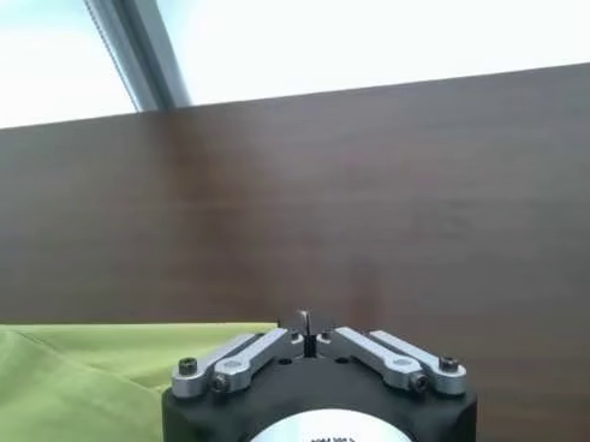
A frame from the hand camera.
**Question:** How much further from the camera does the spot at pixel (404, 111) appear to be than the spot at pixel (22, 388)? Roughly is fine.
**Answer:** Approx. 174 mm

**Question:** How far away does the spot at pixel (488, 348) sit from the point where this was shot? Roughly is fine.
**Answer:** Approx. 225 mm

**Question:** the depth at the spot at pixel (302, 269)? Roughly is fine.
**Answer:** Approx. 290 mm

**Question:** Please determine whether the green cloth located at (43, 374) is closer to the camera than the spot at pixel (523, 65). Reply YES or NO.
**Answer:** YES

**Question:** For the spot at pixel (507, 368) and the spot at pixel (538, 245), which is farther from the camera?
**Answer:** The spot at pixel (538, 245)

